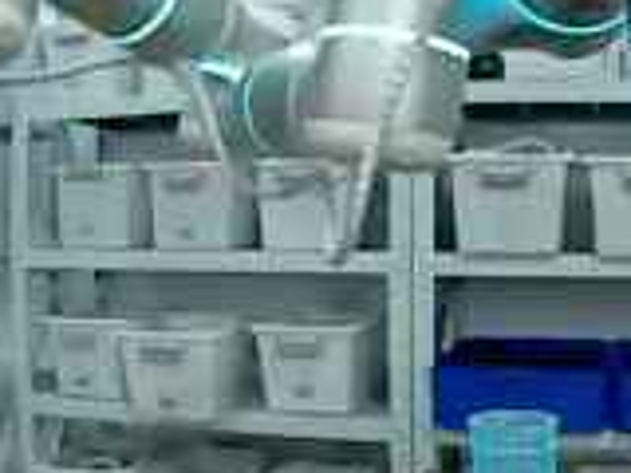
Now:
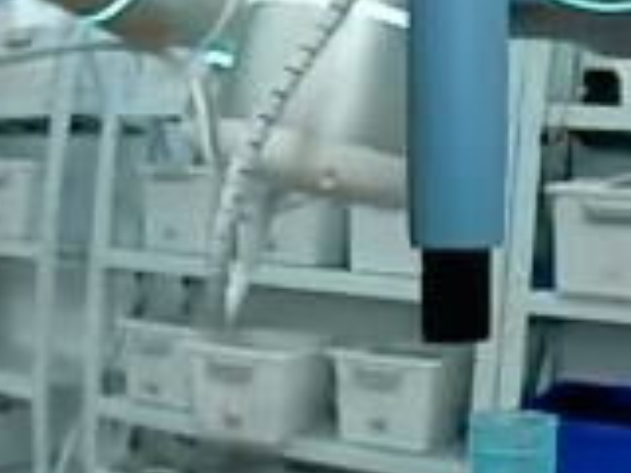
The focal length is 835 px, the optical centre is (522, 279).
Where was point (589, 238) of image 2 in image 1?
[486, 202]
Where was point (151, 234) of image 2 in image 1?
[68, 233]
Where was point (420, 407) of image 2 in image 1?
[341, 371]
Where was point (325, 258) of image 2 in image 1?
[238, 240]
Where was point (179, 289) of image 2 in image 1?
[92, 283]
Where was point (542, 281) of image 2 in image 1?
[444, 245]
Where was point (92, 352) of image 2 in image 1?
[21, 353]
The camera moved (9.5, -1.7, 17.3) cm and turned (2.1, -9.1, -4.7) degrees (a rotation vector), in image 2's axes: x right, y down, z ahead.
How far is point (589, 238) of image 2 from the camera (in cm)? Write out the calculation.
Same point in image 1: (486, 202)
Lens distortion: small
With the camera's turn undone = (486, 202) rotated by (-2.1, 9.1, 4.7) degrees = (624, 235)
Parallax in x = 624 - 589 = 35 px
Pixels from centre = 624 - 522 = 102 px
Depth = (focal length · move right - pixels from centre · move ahead) / parallax = (835 · 9.5 - 102 · 17.3) / 35 = (7932.5 - 1764.6) / 35 = 6167.9 / 35 = 176.2 cm
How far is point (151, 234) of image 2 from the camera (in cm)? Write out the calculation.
Same point in image 1: (68, 233)
Lens distortion: too large to triangulate
Estimated depth ≈ 214.6 cm
